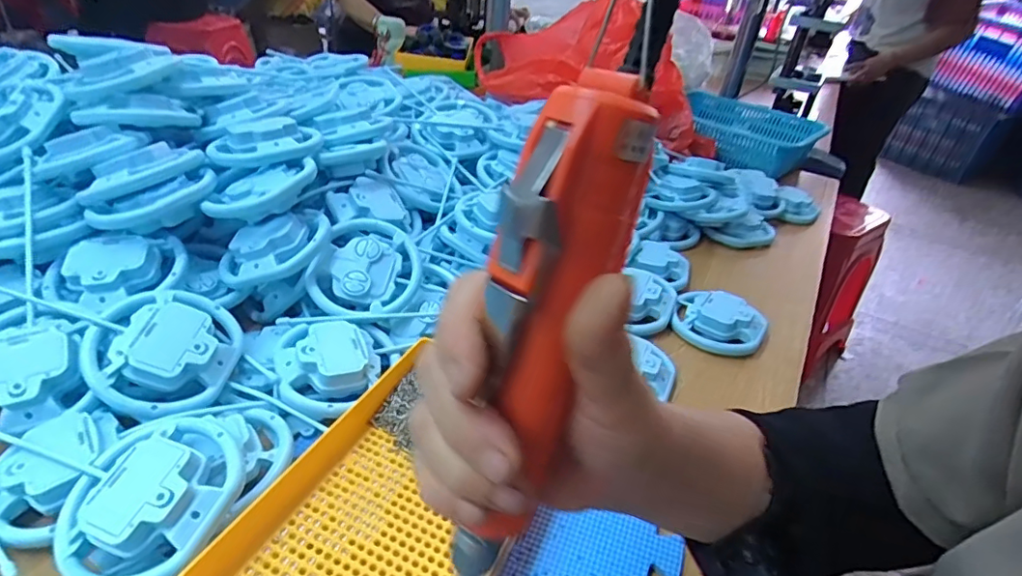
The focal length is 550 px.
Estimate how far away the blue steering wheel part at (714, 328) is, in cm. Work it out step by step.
Opposite edges: (675, 311), (766, 336)
Physical span: about 10.0 cm
Span in the image = sqrt((766 - 675)^2 + (336 - 311)^2) = 94 px
Depth = focal length * physical span / span in the image = 550 * 10.0 / 94 = 58.5 cm
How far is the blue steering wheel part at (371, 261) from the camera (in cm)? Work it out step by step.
Opposite edges: (305, 274), (422, 274)
Physical span: about 10.9 cm
Span in the image = 422 - 305 = 117 px
Depth = focal length * physical span / span in the image = 550 * 10.9 / 117 = 51.2 cm
